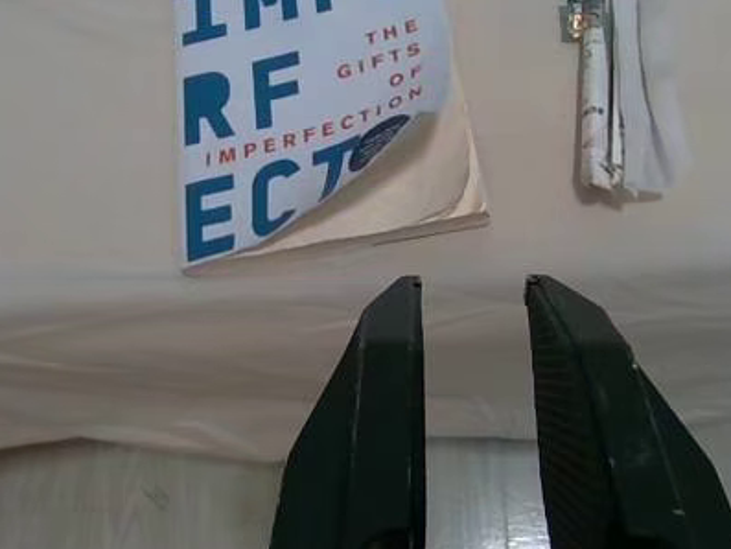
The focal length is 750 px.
Q: Report the depth value at pixel (601, 317). Measure in centimetres.
A: 9.2 centimeters
Q: Report the depth value at pixel (696, 529). Measure in centimetres.
A: 6.6 centimeters
Q: Report the depth value at pixel (391, 406). Measure in centimetres.
A: 7.9 centimeters
Q: Report the depth value at pixel (271, 144). Measure in centimetres.
A: 22.8 centimeters
Q: Report the depth value at pixel (603, 454). Measure in centimetres.
A: 7.2 centimeters
Q: Report the depth value at pixel (571, 299). Measure in centimetres.
A: 9.9 centimeters
Q: What's the range from the camera to pixel (396, 378), in centimetres?
A: 8.2 centimeters
